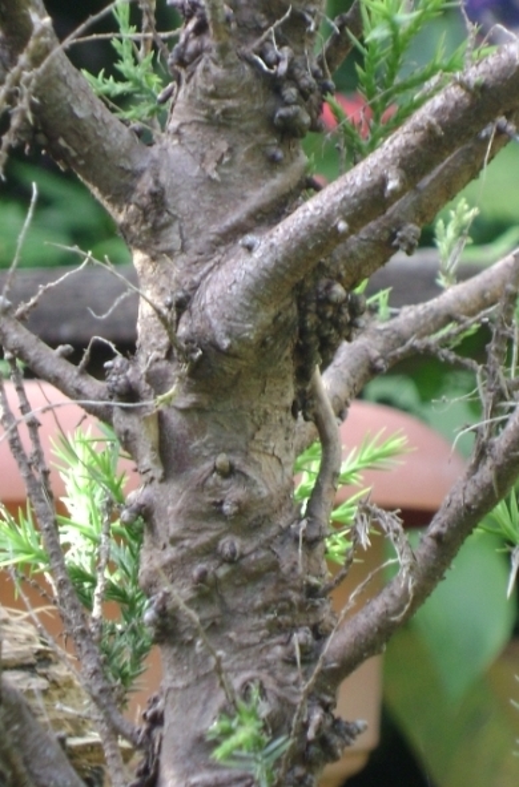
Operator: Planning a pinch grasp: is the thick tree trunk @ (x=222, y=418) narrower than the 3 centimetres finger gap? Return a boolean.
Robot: false
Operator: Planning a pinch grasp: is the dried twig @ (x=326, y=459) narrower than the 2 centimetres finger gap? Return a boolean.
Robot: true
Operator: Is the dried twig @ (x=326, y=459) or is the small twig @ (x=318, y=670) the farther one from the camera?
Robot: The dried twig lies farther out.
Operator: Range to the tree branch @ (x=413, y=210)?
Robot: 49.3 centimetres, roughly.
